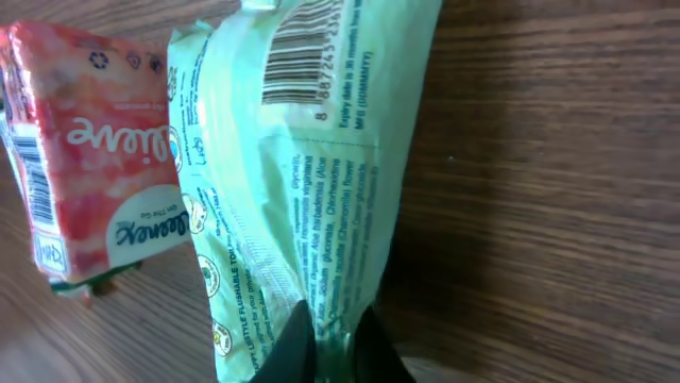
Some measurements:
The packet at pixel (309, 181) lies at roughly 0.07 metres from the camera.
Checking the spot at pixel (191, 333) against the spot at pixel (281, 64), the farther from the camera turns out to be the spot at pixel (191, 333).
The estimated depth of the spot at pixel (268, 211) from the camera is 0.08 metres.
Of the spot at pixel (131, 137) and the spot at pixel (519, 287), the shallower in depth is the spot at pixel (519, 287).
